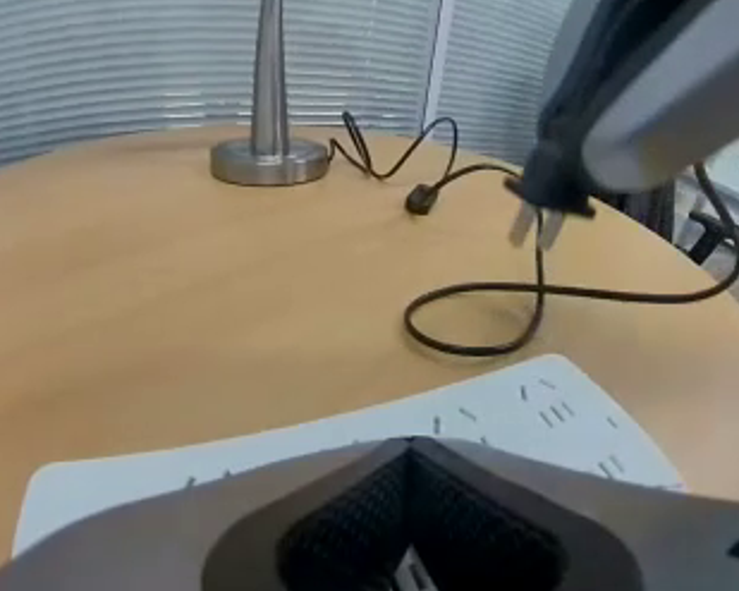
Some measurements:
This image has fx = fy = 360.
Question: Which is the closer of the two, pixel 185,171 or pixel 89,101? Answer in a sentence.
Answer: Measured from the camera, the closer of pixel 185,171 and pixel 89,101 is pixel 185,171.

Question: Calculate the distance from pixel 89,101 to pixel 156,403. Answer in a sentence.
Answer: The vector from pixel 89,101 to pixel 156,403 has a length of 757 millimetres.

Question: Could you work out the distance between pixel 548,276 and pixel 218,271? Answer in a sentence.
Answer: The real-world distance between pixel 548,276 and pixel 218,271 is approximately 258 millimetres.

